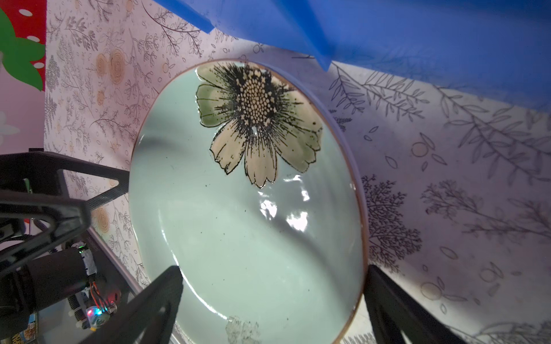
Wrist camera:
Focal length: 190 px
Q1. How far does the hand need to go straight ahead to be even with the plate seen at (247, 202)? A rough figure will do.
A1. About 5 centimeters

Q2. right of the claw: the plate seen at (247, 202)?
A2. No

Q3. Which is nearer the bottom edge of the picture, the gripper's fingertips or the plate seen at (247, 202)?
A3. The gripper's fingertips

